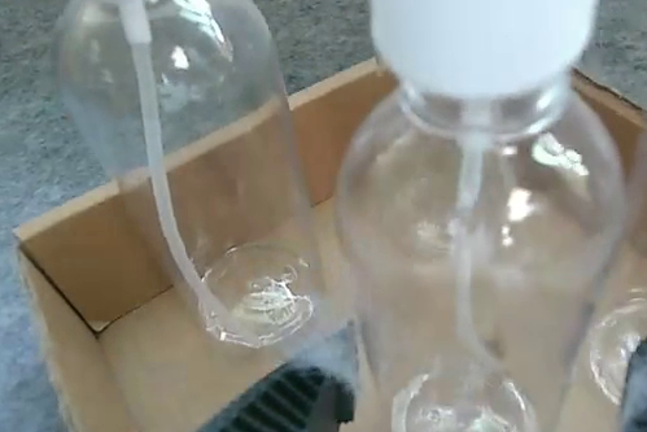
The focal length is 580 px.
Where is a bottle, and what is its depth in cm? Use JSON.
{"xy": [171, 82], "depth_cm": 10.9}
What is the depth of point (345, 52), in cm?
26.0
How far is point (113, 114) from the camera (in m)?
0.11
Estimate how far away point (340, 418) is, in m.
0.12
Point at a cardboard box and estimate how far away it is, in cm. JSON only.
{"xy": [140, 378], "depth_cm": 16.5}
